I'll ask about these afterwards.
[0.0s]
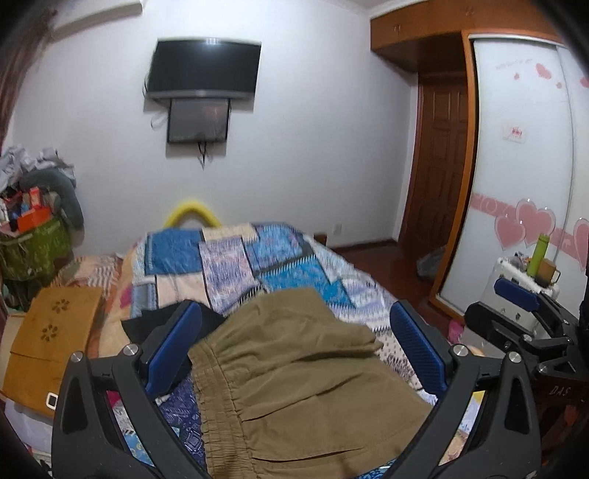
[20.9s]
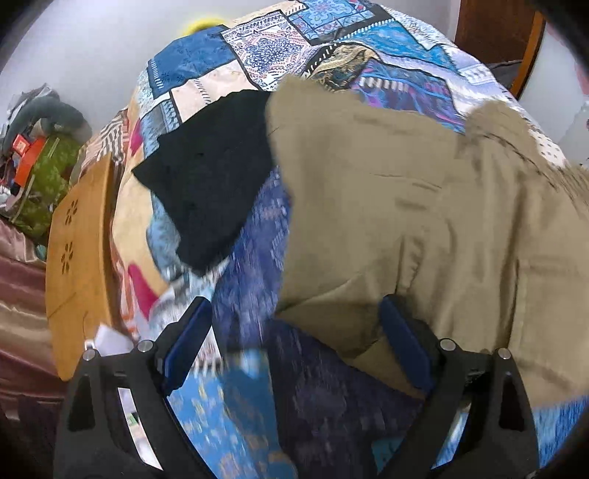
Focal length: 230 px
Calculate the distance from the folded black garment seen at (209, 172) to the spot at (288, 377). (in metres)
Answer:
0.26 m
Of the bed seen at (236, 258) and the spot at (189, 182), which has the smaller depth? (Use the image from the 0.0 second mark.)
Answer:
the bed seen at (236, 258)
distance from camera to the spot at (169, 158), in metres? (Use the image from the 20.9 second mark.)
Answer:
0.30 m
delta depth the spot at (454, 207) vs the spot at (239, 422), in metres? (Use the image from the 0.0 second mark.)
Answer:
1.52 m
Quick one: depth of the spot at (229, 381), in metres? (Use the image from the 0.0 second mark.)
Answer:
0.29 m
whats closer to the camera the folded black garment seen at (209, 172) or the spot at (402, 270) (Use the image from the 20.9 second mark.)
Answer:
the spot at (402, 270)
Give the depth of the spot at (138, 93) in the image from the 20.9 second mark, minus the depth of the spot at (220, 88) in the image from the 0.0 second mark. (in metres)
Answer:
-0.79 m
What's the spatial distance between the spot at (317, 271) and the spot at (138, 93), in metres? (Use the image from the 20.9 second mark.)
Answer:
0.61 m
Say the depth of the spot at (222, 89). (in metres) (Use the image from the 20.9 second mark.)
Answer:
0.37 m
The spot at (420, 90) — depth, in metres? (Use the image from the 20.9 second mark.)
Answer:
0.20 m
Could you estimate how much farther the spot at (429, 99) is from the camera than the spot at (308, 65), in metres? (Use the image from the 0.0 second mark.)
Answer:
0.35 m
